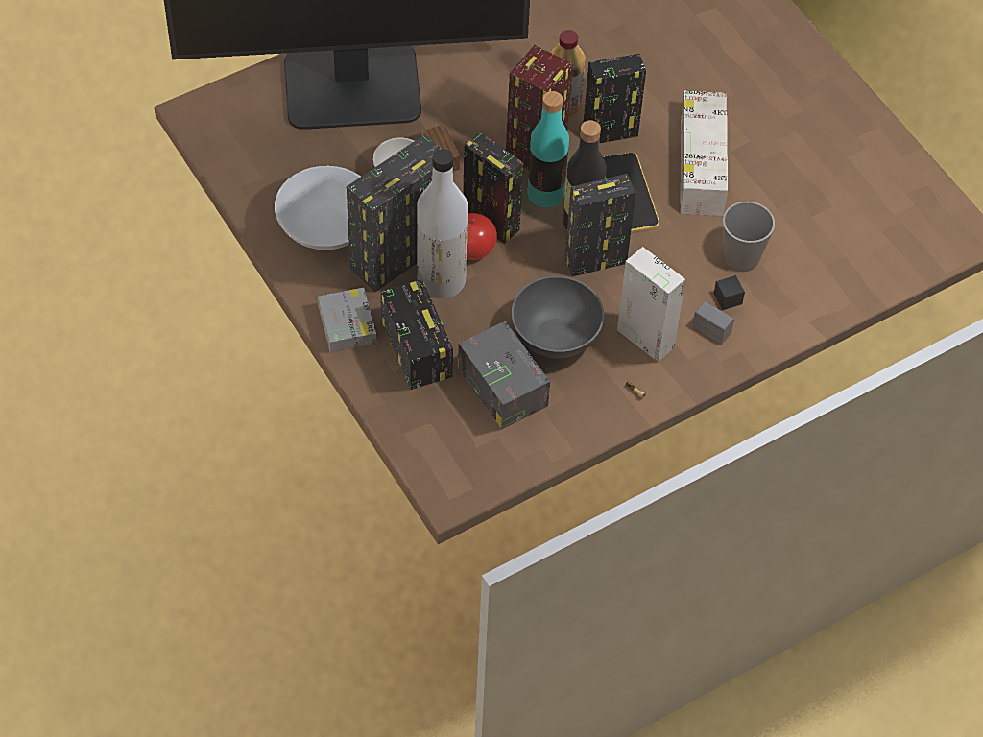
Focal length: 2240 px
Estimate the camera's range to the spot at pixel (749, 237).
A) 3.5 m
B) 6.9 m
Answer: A
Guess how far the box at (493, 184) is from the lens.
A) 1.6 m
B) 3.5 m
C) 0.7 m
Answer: B
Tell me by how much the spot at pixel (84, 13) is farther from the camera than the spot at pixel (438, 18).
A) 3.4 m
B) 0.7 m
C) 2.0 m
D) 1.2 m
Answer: D
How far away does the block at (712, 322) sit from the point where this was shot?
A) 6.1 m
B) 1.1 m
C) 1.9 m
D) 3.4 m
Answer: D
